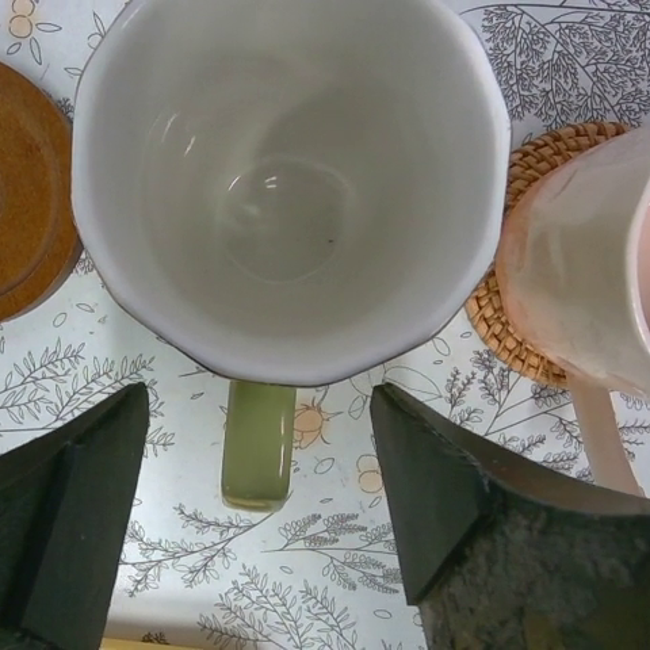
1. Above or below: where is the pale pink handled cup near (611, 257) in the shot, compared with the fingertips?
above
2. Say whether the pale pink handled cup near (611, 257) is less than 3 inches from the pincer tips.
no
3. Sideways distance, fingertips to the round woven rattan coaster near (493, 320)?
right by 3.7 inches
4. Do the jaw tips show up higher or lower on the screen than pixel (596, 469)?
higher
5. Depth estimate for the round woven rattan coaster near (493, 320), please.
approximately 8.5 inches
